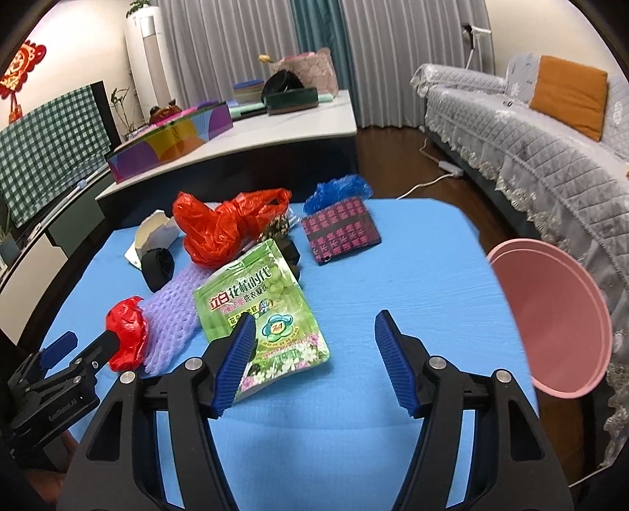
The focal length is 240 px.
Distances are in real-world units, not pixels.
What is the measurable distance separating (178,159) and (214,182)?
0.11 meters

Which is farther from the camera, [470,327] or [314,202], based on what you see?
[314,202]

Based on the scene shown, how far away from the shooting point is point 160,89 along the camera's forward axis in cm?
130.0

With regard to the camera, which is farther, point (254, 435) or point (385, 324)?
point (254, 435)

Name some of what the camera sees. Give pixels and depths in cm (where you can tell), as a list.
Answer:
- grey sofa (531, 148)
- blue bag (338, 190): 25.6 cm
- green pouch (259, 298): 20.4 cm
- pink bin (550, 318)
- pink-patterned packet (339, 230): 25.2 cm

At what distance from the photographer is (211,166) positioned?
32.4 centimetres

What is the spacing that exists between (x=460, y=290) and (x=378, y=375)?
0.11 metres

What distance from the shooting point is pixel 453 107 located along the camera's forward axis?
2.788 feet

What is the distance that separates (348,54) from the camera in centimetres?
142.6

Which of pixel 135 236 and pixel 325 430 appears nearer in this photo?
pixel 325 430

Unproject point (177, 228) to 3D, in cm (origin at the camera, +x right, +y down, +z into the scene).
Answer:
(-20.5, -4.4, 31.9)

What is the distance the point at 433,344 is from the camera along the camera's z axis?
0.538 ft

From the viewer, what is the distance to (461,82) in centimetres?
104.3

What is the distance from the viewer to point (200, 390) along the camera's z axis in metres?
0.06

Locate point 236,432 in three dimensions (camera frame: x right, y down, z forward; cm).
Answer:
(-5.7, 12.7, 13.5)

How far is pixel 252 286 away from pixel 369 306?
0.340 feet

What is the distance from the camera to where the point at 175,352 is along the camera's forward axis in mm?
185

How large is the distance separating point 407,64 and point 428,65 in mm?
482
